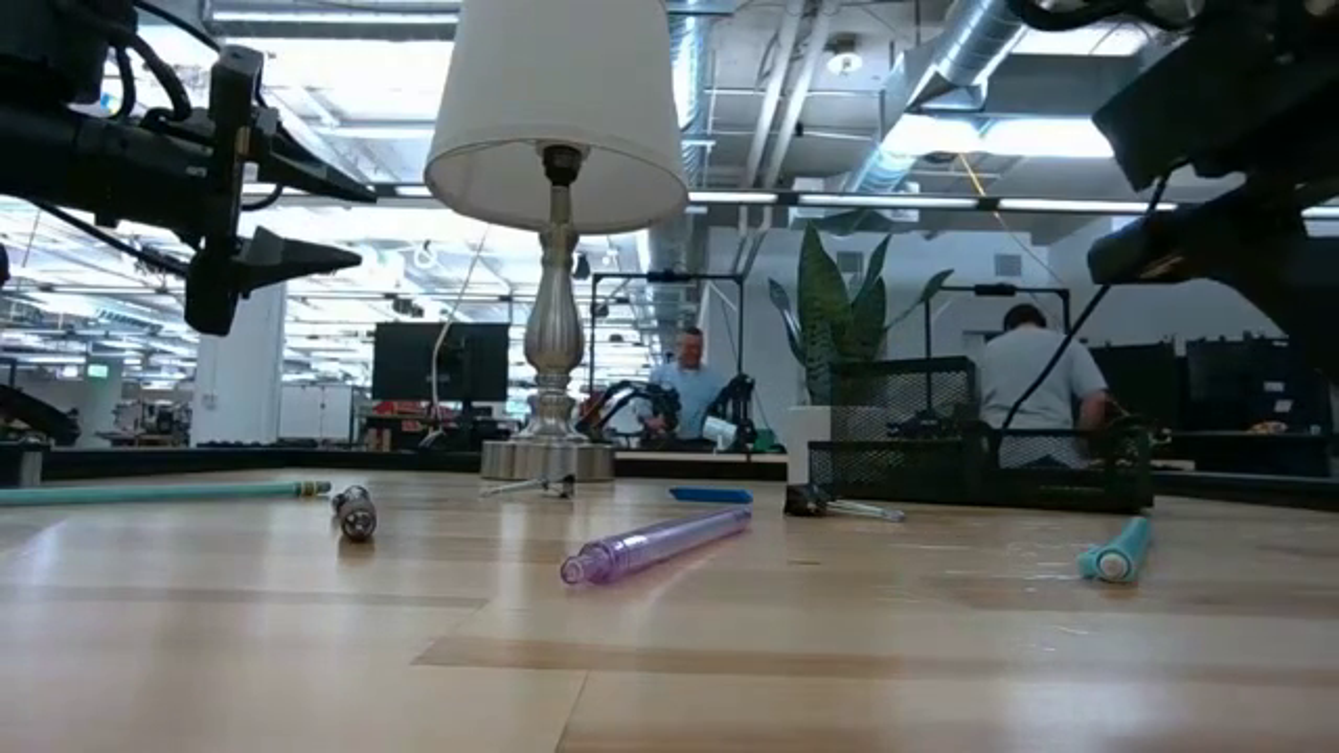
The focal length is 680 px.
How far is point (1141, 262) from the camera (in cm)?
27.9
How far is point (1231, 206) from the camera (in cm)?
25.3
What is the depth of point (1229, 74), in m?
0.197
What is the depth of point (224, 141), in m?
0.418
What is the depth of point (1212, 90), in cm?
20.0
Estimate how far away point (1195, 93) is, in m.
0.204
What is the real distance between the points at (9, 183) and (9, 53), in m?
0.069
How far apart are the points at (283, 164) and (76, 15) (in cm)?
13.0
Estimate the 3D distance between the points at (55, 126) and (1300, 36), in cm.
55.1
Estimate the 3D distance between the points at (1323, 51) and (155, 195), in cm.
53.4
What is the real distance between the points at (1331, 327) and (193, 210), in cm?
55.5
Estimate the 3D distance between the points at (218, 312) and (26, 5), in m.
0.189
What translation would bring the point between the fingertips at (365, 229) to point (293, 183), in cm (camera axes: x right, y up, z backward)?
-2.0, 1.7, 5.6
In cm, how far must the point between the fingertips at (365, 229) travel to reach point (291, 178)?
6.5
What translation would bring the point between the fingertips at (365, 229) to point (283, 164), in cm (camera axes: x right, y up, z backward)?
-2.0, 2.5, 6.7
